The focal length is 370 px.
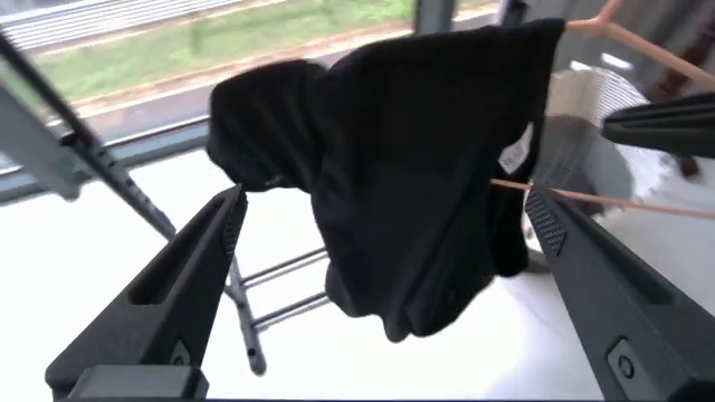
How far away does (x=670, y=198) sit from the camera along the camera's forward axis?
49.29 inches

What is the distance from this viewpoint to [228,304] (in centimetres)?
109.3

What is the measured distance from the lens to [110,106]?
1.281 m

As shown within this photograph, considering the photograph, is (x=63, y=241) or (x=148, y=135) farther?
(x=148, y=135)

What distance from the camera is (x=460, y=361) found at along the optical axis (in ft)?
3.280

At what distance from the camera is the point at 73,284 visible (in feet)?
3.753

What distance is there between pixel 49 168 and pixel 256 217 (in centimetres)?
73.4

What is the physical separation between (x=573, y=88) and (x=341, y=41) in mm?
842

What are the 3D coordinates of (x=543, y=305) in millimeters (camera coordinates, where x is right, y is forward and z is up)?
(567, 1075, -311)

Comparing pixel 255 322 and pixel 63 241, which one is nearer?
pixel 255 322

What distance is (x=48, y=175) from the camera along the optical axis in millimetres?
1226

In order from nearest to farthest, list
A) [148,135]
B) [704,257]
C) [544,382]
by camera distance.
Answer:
[544,382] → [704,257] → [148,135]

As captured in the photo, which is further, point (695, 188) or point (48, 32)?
point (695, 188)

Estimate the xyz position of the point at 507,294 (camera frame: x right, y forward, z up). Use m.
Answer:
(0.467, 1.096, -0.282)

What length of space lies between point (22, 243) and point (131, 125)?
53.7 centimetres

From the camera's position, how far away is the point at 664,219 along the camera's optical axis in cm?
120.4

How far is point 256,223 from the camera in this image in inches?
49.13

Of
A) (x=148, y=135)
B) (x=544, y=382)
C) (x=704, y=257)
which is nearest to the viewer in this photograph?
(x=544, y=382)

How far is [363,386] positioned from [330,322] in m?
0.198

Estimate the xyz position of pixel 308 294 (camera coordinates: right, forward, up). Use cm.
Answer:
(-13.7, 111.1, -28.5)

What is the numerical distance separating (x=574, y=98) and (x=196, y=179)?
1.295 metres

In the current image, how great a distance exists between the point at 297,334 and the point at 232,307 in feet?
0.711

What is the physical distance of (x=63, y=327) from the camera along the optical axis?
107.2cm
